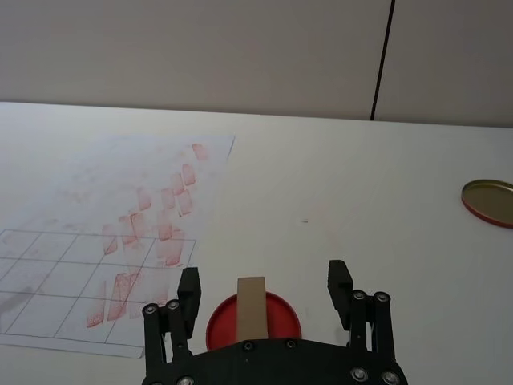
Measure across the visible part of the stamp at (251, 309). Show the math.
Physical size: about 1.9 cm
Edges: (236, 309), (266, 309)
Size in the image = 266 - 236 = 30 px
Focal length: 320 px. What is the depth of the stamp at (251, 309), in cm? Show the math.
Depth = focal length * physical size / size in the image = 320 * 1.9 / 30 = 20.3 cm
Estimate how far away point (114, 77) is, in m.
0.482
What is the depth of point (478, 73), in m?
0.383
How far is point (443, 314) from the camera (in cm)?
23.4
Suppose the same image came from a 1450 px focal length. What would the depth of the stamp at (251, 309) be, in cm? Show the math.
Depth = focal length * physical size / size in the image = 1450 * 1.9 / 30 = 91.8 cm
